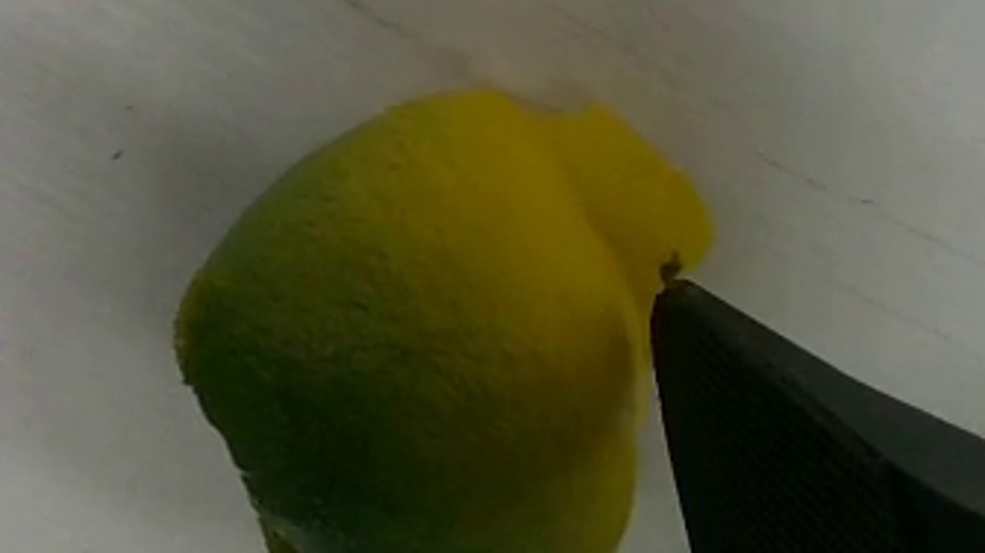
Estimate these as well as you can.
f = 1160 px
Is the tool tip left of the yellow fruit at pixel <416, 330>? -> yes
